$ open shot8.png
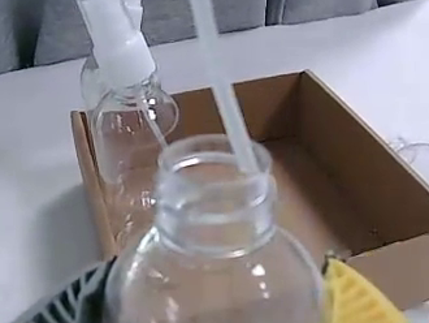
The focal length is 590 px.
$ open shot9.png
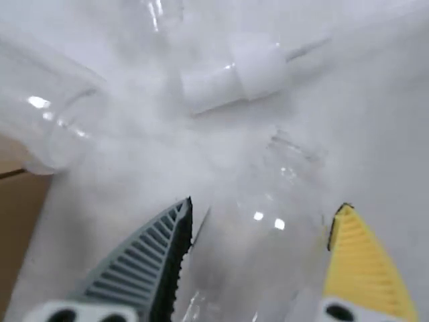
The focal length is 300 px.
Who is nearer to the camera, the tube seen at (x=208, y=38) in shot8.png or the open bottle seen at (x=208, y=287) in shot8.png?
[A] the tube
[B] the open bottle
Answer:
[B] the open bottle
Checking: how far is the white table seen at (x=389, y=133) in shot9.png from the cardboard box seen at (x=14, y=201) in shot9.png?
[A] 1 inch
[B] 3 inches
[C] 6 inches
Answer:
[C] 6 inches
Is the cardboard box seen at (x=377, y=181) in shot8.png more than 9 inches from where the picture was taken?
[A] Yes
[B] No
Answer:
[A] Yes
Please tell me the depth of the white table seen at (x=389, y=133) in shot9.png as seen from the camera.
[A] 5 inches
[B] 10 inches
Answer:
[A] 5 inches
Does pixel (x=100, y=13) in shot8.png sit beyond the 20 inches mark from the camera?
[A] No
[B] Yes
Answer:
[A] No
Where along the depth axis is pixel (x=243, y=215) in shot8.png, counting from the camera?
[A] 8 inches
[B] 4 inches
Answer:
[B] 4 inches
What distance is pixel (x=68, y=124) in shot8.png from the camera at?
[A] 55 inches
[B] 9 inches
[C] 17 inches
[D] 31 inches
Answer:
[C] 17 inches
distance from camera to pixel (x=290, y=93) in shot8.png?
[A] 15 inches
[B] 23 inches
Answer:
[A] 15 inches
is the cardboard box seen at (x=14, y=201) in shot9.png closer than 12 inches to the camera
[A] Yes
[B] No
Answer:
[A] Yes
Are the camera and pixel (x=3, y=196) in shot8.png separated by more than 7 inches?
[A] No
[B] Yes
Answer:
[B] Yes
